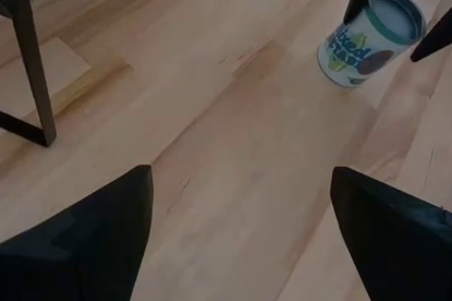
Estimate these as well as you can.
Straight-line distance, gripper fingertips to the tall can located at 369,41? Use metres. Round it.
0.27 metres
